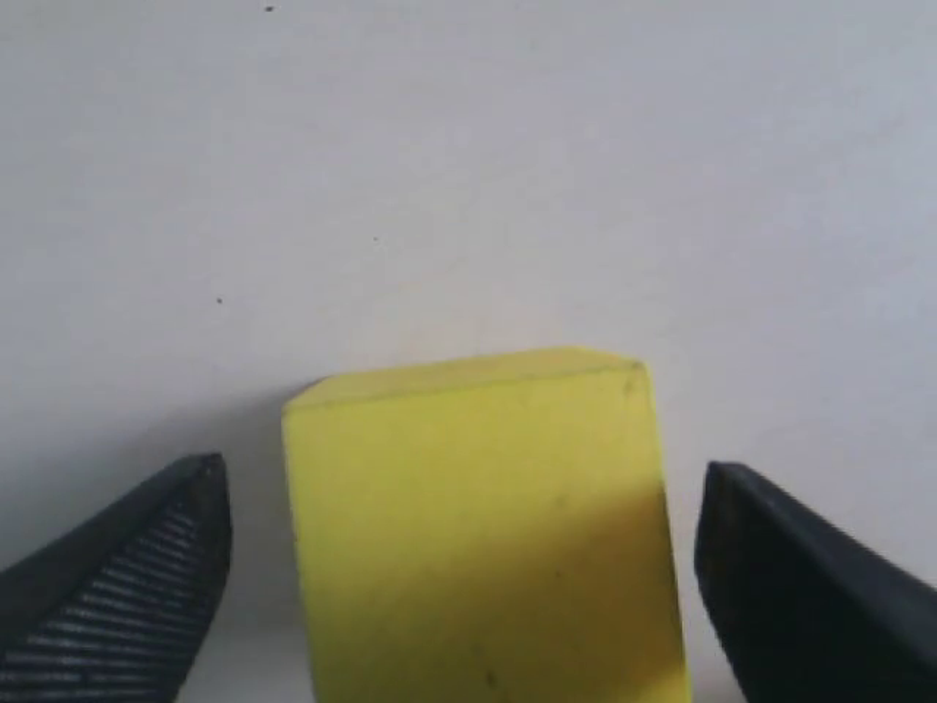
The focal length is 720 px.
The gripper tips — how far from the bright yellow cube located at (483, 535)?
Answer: 9 millimetres
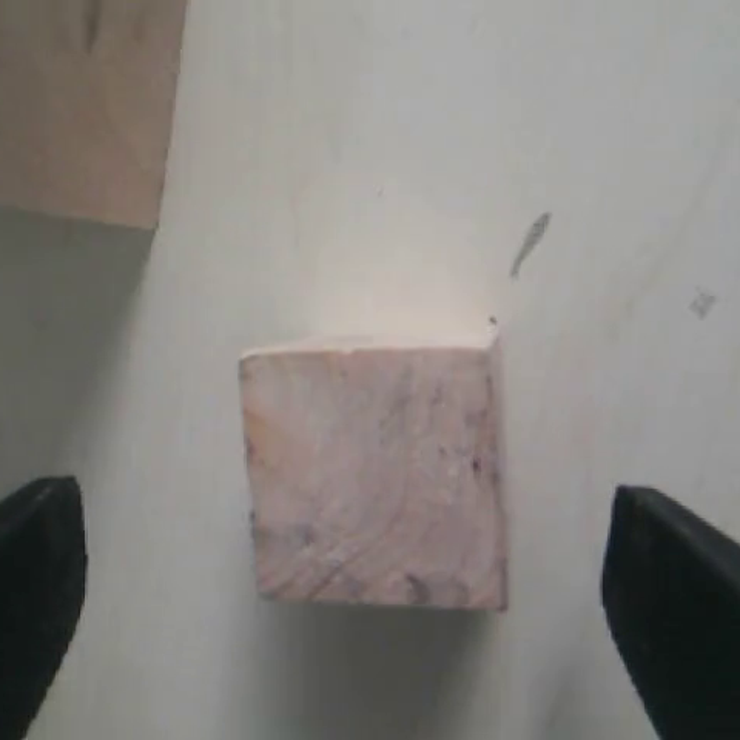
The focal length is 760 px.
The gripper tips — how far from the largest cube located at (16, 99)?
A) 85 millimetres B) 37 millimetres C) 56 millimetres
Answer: A
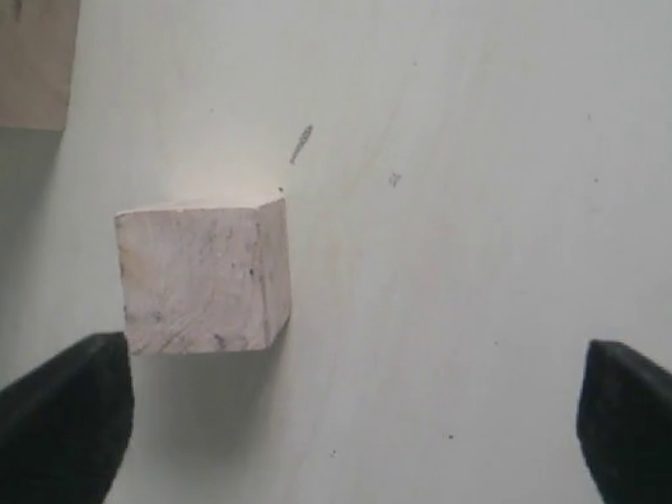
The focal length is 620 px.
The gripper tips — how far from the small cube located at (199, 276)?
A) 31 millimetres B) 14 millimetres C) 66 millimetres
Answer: C
